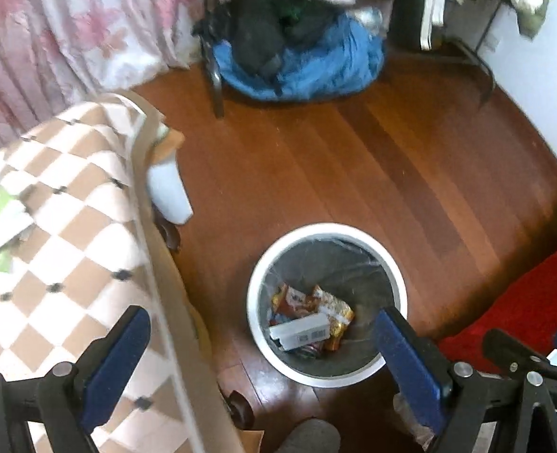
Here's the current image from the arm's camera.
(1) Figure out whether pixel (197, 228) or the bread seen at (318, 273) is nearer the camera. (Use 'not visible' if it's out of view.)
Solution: not visible
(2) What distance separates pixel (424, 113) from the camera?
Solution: Roughly 987mm.
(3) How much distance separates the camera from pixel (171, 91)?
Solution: Roughly 940mm.
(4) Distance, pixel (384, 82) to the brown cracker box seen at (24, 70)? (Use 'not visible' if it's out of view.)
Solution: not visible
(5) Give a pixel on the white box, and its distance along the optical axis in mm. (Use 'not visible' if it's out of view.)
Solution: (300, 330), 515mm
